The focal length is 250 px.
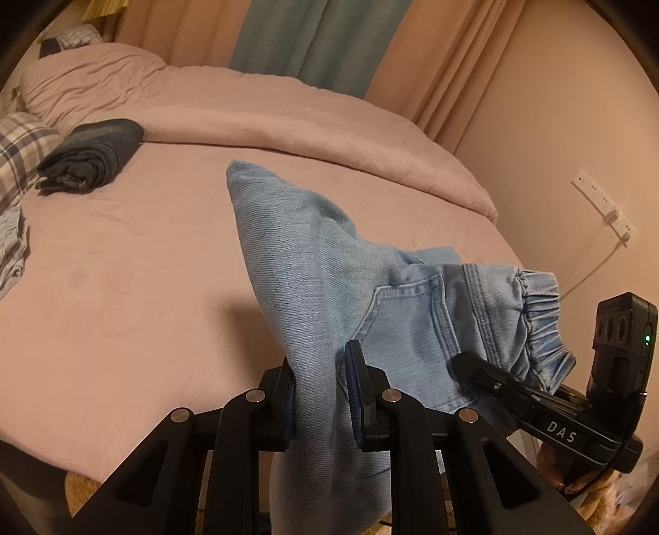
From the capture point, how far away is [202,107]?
429mm

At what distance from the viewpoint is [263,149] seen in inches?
20.16

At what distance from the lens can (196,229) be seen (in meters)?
0.298

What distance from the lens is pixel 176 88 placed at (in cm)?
53.5

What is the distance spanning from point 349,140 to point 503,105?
3.366ft

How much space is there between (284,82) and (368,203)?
749 millimetres

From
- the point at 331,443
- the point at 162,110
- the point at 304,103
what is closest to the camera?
the point at 331,443

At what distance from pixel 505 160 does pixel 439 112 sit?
437 mm

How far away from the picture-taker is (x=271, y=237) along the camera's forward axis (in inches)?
4.11

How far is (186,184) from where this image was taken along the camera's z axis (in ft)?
1.156

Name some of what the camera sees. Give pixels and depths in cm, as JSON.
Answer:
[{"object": "pink bed", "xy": [124, 288], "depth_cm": 20.7}]

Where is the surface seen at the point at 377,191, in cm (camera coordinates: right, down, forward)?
(11.1, -19.3, 54.2)

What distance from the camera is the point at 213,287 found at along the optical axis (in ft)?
0.834

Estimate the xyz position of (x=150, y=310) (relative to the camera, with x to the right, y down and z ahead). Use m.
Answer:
(-0.180, 0.034, 0.208)

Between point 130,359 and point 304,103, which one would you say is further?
point 304,103

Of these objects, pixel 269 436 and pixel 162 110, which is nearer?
pixel 269 436

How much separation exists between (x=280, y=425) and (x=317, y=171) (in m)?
0.522

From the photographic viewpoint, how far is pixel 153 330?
0.197 metres
